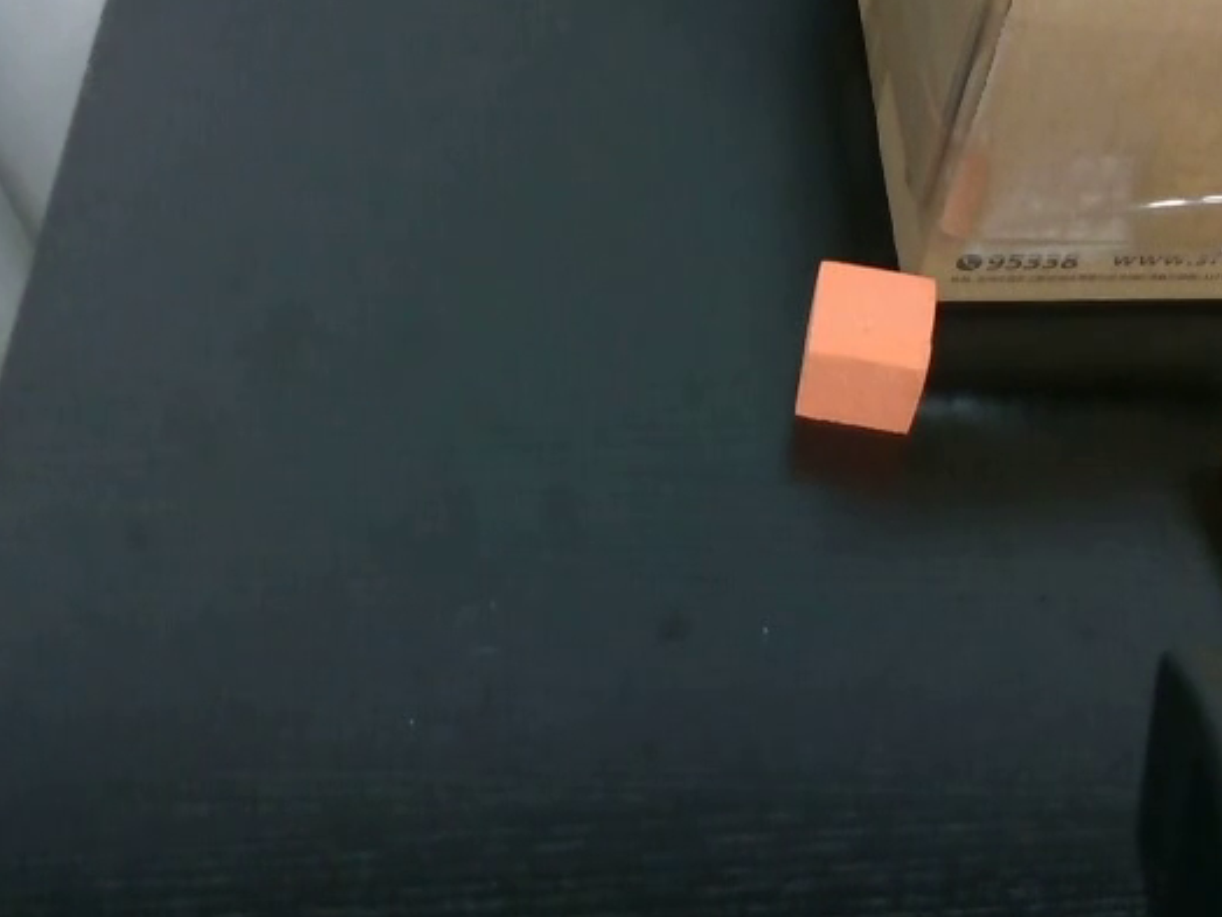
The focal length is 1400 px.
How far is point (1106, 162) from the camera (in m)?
0.41
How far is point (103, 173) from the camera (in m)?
0.49
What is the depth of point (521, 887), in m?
0.36
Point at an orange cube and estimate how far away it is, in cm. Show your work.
Pixel: (868, 346)
Edge pixels: (855, 424), (880, 272)
Span in the image = √((880 - 855)² + (424 - 272)²) = 154 px
Physical span ≈ 4.8 cm
Depth = focal length · physical span / span in the image = 1400 · 4.8 / 154 = 43.6 cm
